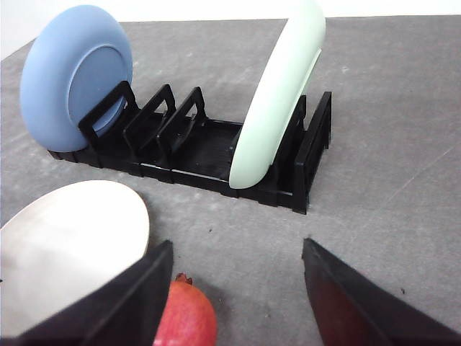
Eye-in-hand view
<question>distance camera the pale green plate
Tell me briefly.</question>
<answer>Depth: 24.7 centimetres.</answer>
<question>Find a black slotted rack and give the pixel.</question>
<answer>[209, 154]</answer>
<question>Would you mind estimating how wide the blue plate is? Tell me briefly.</question>
<answer>Probably around 11.0 centimetres.</answer>
